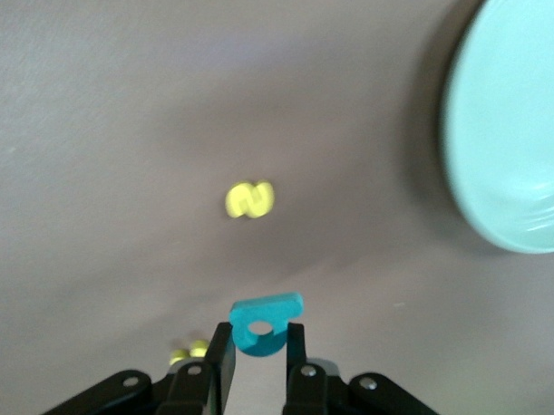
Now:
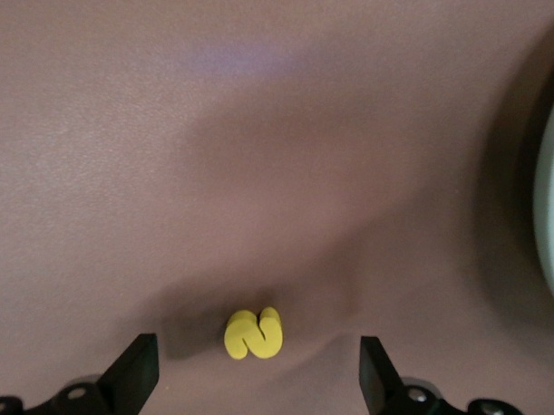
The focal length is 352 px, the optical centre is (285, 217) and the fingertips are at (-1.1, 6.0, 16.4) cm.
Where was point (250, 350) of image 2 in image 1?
[246, 210]
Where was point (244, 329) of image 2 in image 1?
[241, 194]
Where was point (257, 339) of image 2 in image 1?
[252, 201]
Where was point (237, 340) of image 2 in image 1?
[235, 203]
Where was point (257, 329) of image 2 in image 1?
[253, 193]
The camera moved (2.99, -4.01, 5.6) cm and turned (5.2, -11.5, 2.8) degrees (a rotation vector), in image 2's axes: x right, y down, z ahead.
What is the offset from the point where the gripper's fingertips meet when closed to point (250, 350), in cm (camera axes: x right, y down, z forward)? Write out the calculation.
Match in image 1: (246, 210)
Lens distortion: small
Corrected for the turn = (246, 210) rotated by (-5.2, 11.5, -2.8) degrees = (317, 242)
Parallax in y = 242 − 350 = -108 px
Pixels from centre = 242 − 217 = 25 px
Depth = (focal length × move down − pixels from centre × move ahead) / parallax = (352 × (-4.01) − 25 × 5.6) / (-108) = (-1411.52 − 140) / (-108) = -1551.52 / (-108) = 14.4 cm
Right of the camera = (x − centre x) × depth / focal length = (250 − 285) × 14.4 / 352 = -1.4 cm
Down from the camera = (y − centre y) × depth / focal length = (350 − 217) × 14.4 / 352 = 5.4 cm
Offset = (right, down, depth) − fingertips = (-1.4, 5.4, 14.4) − (-1.1, 6.0, 16.4) = (-0.3, -0.6, -2.0) cm
Between the fingers? yes
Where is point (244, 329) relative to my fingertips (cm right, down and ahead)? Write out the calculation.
Match in image 1: (241, 194)
Lens distortion: small
Corrected for the turn = (241, 194) rotated by (-5.2, 11.5, -2.8) degrees = (312, 227)
Parallax in y = 227 − 329 = -102 px
Pixels from centre = 227 − 217 = 10 px
Depth = (focal length × move down − pixels from centre × move ahead) / parallax = (352 × (-4.01) − 10 × 5.6) / (-102) = (-1411.52 − 56) / (-102) = -1467.52 / (-102) = 14.4 cm
Right of the camera = (x − centre x) × depth / focal length = (244 − 285) × 14.4 / 352 = -1.7 cm
Down from the camera = (y − centre y) × depth / focal length = (329 − 217) × 14.4 / 352 = 4.6 cm
Offset = (right, down, depth) − fingertips = (-1.7, 4.6, 14.4) − (-1.1, 6.0, 16.4) = (-0.6, -1.4, -2.0) cm
Between the fingers? maybe
